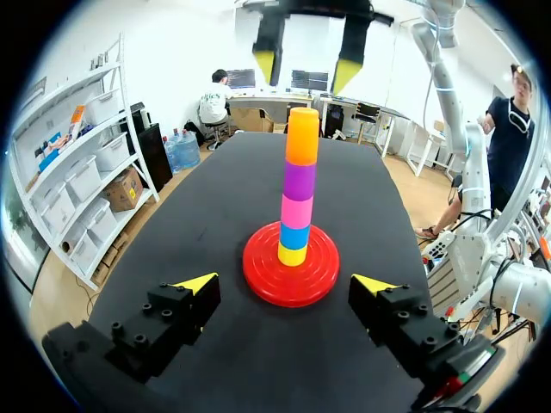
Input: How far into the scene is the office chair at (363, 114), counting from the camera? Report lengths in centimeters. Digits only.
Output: 195.0
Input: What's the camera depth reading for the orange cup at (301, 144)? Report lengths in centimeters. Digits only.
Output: 16.6
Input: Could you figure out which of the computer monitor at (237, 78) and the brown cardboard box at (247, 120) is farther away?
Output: computer monitor
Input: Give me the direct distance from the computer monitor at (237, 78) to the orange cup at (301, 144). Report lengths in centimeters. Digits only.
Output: 313.7
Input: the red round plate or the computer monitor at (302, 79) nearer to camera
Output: red round plate
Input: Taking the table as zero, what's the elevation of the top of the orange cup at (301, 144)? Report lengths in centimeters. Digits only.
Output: 25.2
